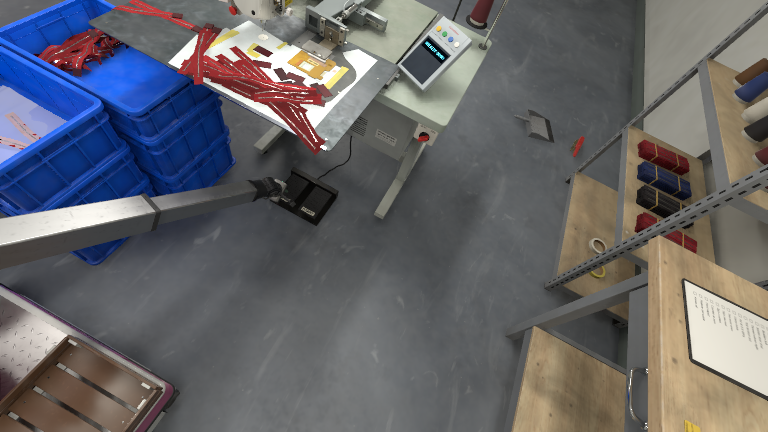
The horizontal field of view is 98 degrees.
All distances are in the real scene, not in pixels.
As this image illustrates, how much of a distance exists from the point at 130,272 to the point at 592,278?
2242mm

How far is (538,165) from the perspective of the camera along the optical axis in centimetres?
233.5

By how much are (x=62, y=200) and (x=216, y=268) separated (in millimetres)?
582

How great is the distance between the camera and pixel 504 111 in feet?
8.38

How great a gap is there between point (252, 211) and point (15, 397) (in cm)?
99.1

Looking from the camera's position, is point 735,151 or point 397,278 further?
point 397,278

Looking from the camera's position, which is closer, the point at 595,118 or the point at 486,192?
the point at 486,192

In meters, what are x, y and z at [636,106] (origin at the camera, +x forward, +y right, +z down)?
(2.898, 2.168, -0.940)

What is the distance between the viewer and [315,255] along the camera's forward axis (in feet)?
5.42

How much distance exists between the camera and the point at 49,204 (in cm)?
109.5

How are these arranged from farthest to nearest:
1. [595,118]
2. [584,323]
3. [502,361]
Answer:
[595,118], [584,323], [502,361]

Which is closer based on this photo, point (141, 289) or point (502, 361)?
point (141, 289)

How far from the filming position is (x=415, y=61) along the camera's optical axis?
1.20 meters

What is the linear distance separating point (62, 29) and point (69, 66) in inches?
6.42

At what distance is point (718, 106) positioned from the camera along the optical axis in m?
1.31

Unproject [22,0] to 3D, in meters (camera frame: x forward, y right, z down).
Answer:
(2.056, -2.201, -1.312)

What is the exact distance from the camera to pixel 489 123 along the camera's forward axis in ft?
8.02

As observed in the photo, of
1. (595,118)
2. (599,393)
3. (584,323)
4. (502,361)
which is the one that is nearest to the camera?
(599,393)

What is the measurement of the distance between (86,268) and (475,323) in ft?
5.69

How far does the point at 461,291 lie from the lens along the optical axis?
1728mm

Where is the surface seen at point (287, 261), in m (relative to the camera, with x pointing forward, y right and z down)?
(1.607, -0.459, 0.217)

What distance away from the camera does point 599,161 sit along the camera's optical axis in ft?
8.22

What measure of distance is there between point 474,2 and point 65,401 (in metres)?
3.96
